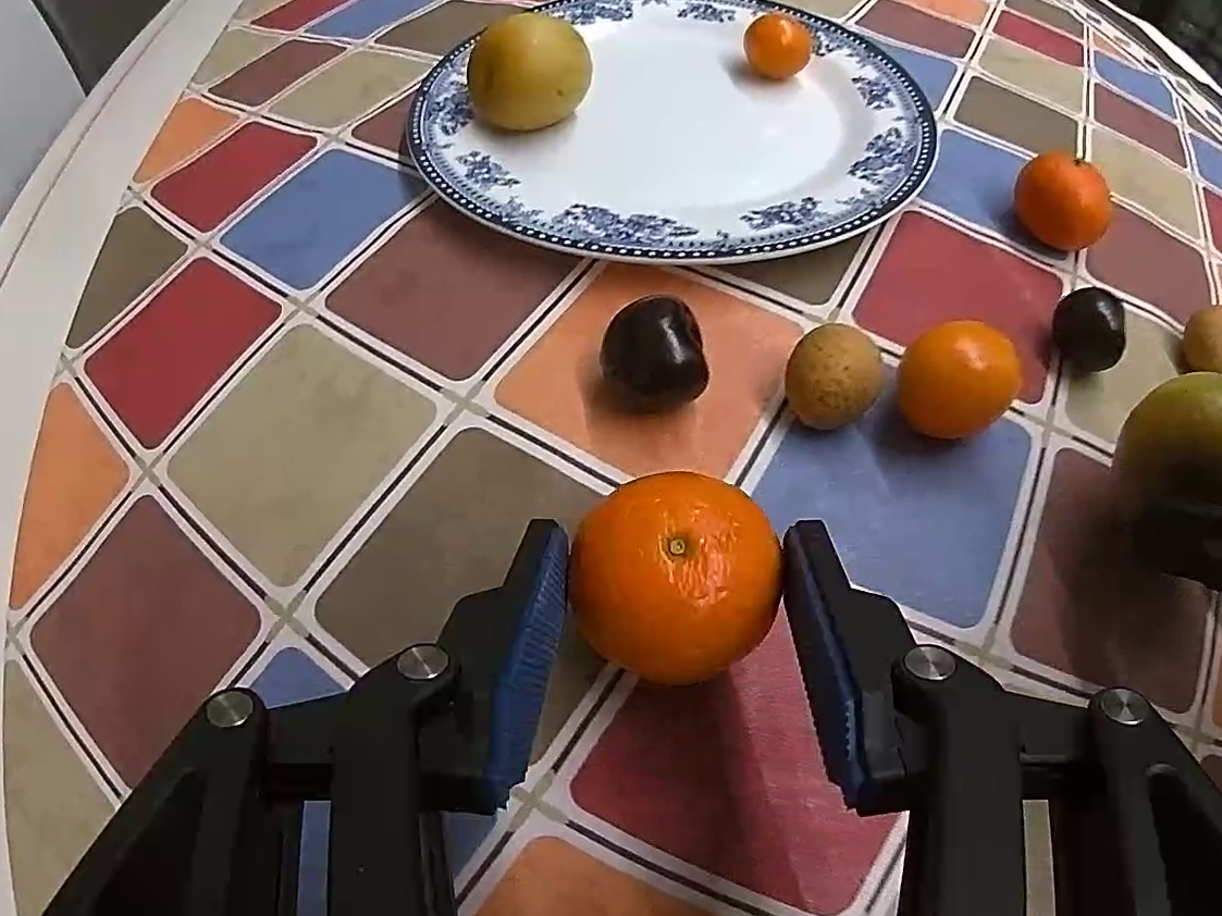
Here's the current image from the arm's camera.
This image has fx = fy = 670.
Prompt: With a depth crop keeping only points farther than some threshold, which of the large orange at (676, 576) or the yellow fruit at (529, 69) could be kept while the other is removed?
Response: the yellow fruit

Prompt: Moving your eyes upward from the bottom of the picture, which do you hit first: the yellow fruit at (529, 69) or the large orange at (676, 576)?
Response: the large orange

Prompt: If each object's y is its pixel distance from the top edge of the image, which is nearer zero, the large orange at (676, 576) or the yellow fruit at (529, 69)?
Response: the yellow fruit

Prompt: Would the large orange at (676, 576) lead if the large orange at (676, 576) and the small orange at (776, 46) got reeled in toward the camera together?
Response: yes

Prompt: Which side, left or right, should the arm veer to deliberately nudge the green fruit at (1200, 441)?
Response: right

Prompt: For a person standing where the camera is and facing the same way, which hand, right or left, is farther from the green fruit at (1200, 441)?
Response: left

